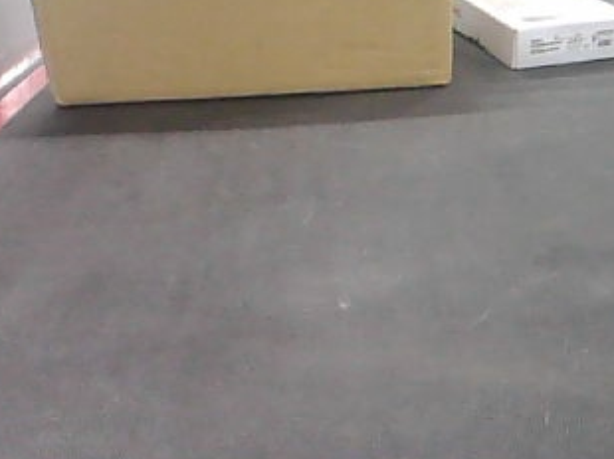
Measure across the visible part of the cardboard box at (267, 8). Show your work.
True span: about 45.4 cm
Edges: (36, 8), (450, 8)
Span in the image = 450 - 36 = 414 px
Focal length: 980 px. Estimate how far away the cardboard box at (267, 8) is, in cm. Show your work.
Depth = focal length * true span / span in the image = 980 * 45.4 / 414 = 107.5 cm
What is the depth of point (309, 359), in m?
0.558
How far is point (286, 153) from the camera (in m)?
0.916
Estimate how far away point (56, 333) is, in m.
0.617
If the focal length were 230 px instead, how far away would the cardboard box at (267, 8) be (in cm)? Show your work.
Depth = focal length * true span / span in the image = 230 * 45.4 / 414 = 25.2 cm
